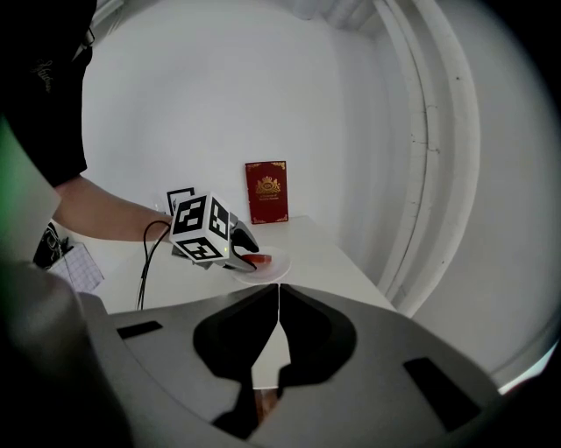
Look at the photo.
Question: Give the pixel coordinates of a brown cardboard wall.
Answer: I don't see a brown cardboard wall.

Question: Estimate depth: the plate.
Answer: It's roughly 11.8 inches from the lens.

